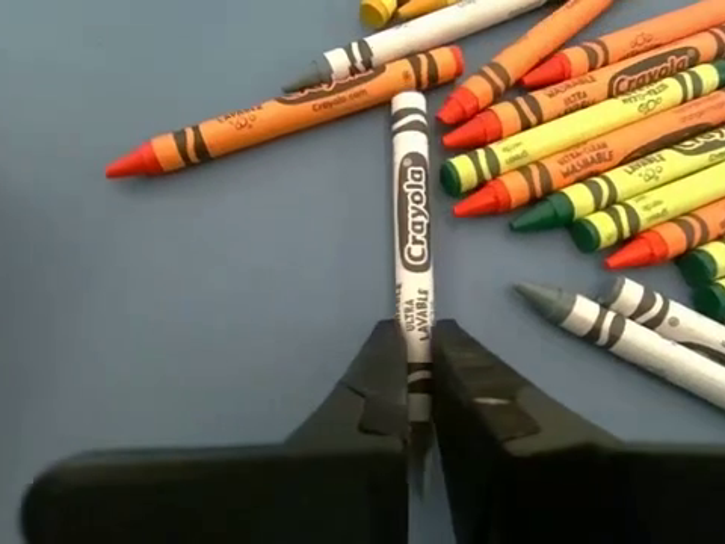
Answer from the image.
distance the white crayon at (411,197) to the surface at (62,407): 0.089 m
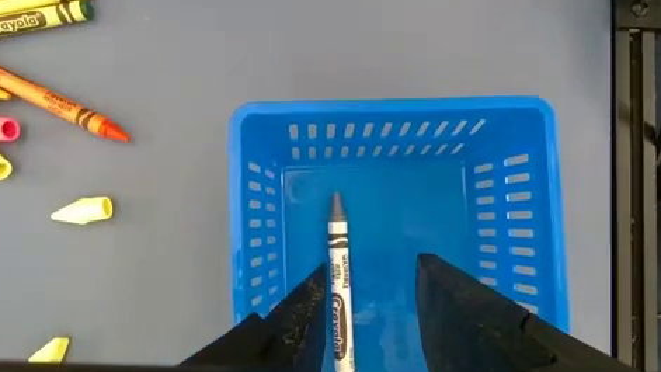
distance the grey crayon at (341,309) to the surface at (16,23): 0.196 m
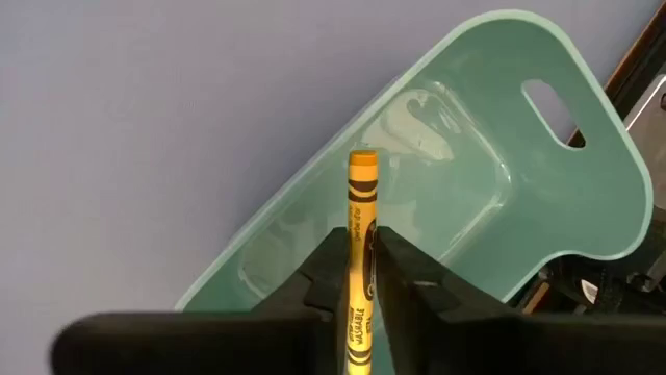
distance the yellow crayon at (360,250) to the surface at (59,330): 0.141 m
